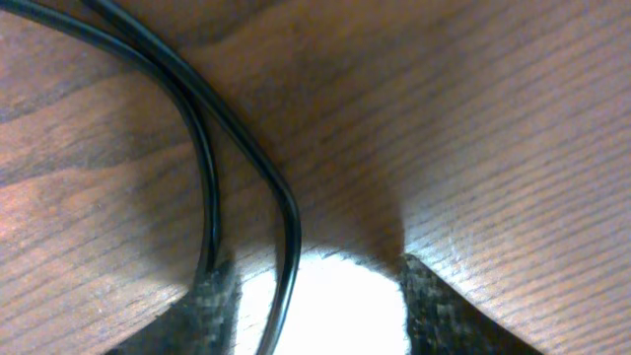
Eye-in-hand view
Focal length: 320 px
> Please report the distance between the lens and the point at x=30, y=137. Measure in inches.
3.3 inches.
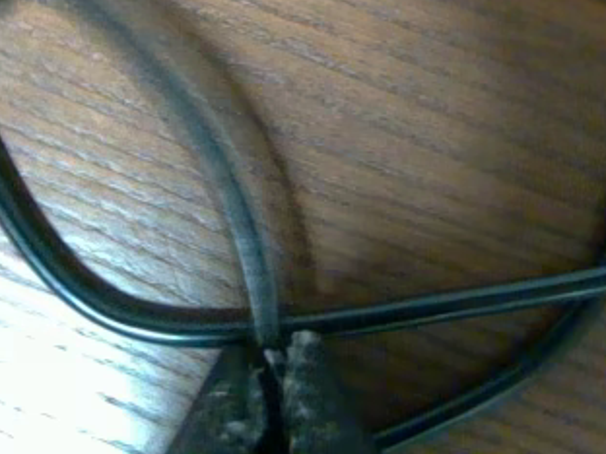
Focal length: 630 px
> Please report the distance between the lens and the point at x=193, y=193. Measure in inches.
3.9 inches.
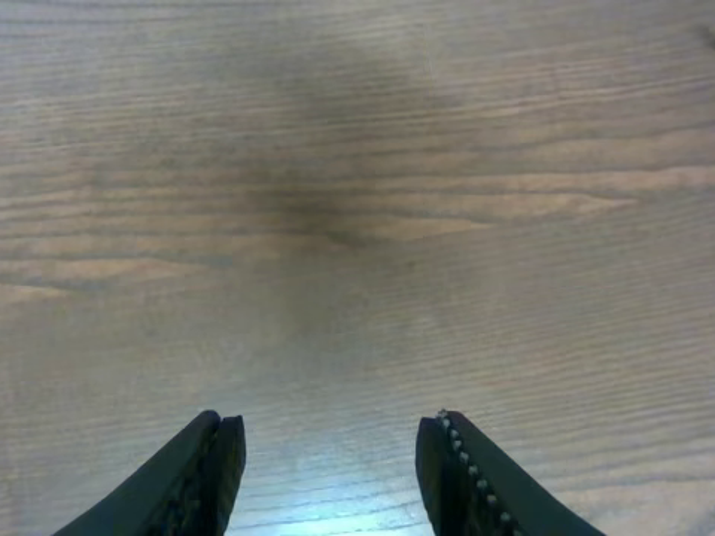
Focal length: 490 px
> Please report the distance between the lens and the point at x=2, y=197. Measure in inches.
11.7 inches.
